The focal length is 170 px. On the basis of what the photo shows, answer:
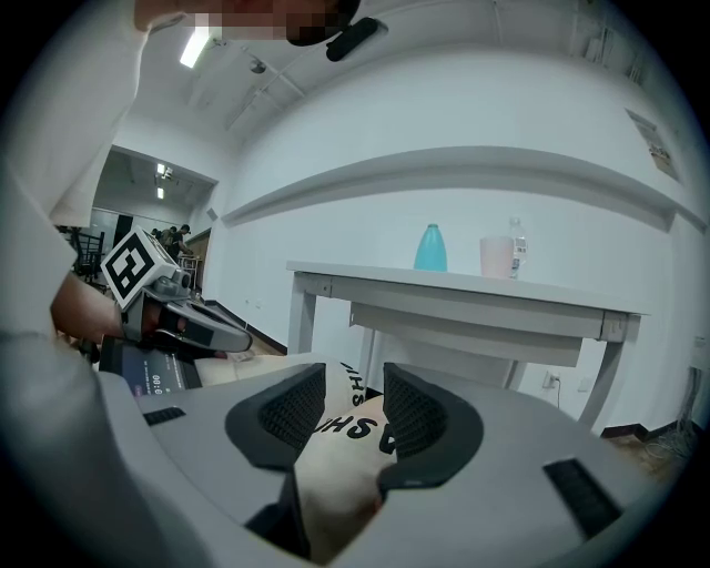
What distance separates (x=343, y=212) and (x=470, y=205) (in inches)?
35.20

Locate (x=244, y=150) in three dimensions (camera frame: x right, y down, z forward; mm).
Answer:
(-2105, -2590, 2438)

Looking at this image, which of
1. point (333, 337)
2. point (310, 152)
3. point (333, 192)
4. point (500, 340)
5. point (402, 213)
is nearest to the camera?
point (500, 340)

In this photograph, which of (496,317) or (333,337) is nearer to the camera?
(496,317)

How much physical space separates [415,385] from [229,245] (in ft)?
10.70

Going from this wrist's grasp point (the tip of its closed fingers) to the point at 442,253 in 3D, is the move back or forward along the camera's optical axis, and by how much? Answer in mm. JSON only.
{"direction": "forward", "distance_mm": 324}

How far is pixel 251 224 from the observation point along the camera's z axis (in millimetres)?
2098

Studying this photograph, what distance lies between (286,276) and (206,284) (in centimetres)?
208.7

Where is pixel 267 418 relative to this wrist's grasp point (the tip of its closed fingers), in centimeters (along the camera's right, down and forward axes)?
(-2.9, 0.5, -5.1)

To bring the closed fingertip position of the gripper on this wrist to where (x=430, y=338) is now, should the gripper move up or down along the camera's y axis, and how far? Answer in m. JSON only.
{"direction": "down", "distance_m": 0.070}

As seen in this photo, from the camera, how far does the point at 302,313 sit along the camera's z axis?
1.454 feet

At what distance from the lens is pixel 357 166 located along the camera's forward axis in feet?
3.48

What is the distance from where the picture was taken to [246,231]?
2149 mm

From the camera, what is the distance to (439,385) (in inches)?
2.78

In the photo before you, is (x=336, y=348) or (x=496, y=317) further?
(x=336, y=348)

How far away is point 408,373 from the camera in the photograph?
0.09 metres

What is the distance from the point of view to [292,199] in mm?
1527

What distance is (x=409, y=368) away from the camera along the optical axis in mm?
94

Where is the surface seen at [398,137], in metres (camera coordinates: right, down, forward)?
(0.322, -1.011, 0.928)

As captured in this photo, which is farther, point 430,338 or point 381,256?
point 381,256

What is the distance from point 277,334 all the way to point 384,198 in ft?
4.82

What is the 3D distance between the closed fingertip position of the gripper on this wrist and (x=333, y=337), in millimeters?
1089

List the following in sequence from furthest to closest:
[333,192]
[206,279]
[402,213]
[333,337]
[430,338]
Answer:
[206,279]
[333,192]
[333,337]
[402,213]
[430,338]

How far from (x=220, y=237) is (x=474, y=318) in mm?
3466

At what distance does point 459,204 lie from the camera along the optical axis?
83.9 cm

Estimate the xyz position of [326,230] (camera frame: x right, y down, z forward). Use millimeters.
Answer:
(-210, -429, 1327)

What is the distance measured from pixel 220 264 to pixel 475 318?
3.33 metres
